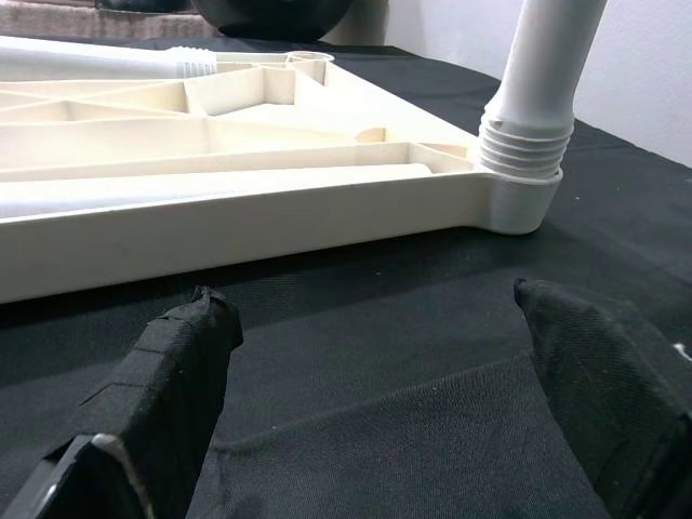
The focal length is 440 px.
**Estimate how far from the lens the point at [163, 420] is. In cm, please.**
6.8 centimetres

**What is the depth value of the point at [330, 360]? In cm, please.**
16.4 centimetres

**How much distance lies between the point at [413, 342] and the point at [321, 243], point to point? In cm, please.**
6.8 centimetres

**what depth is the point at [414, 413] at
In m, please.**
0.148 metres

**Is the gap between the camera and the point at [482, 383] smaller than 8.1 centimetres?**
No

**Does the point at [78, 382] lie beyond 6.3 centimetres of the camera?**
Yes

